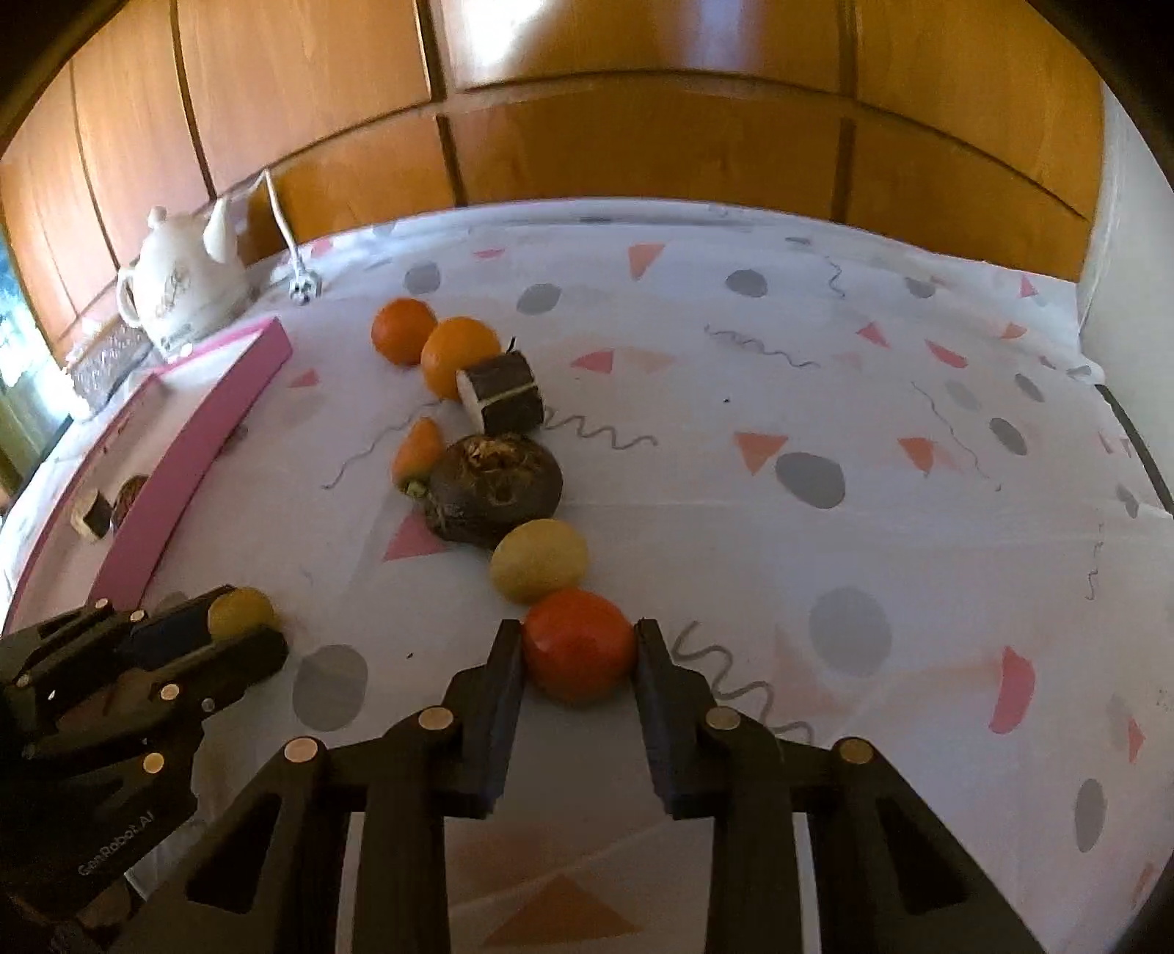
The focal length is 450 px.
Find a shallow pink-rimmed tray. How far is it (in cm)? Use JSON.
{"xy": [221, 389], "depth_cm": 19.6}
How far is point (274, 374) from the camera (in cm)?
24.8
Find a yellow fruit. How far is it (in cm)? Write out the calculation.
Location: (540, 558)
Edges: (491, 579), (584, 540)
Span in the image = sqrt((584 - 491)^2 + (579 - 540)^2) = 101 px
Actual span: about 2.9 cm
Depth = focal length * actual span / span in the image = 450 * 2.9 / 101 = 12.9 cm
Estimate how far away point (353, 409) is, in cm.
21.1
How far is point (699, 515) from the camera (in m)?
0.152
